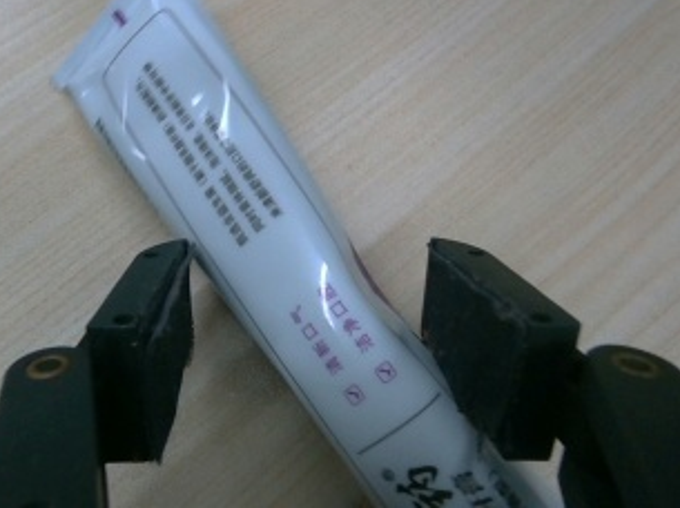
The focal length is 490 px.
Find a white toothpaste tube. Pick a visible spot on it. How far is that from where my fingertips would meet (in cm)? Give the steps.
Where the fingertips would meet: at (311, 273), depth ≈ 11.4 cm
White toothpaste tube: at (159, 88), depth ≈ 11.1 cm
Forward = object depth − fingertip depth = 11.1 − 11.4 = -0.3 cm
Right of the fingertips ≈ -3.5 cm
Down from the fingertips ≈ -4.3 cm
Total distance = √(forward² + right² + down²) = √((-0.3)² + (-3.5)² + (-4.3)²) = 5.6 cm
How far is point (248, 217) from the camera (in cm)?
9.8
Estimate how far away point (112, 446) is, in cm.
7.0
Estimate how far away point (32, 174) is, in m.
0.129
